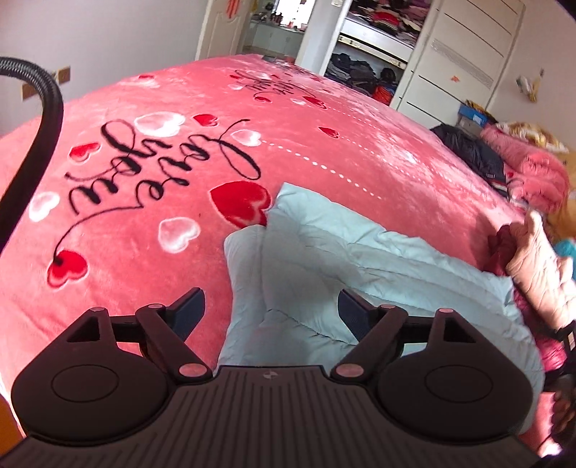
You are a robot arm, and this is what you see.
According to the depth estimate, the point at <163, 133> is 15.4 in from the camera.
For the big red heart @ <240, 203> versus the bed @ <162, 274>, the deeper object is the big red heart.
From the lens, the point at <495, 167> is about 36.8 in away.
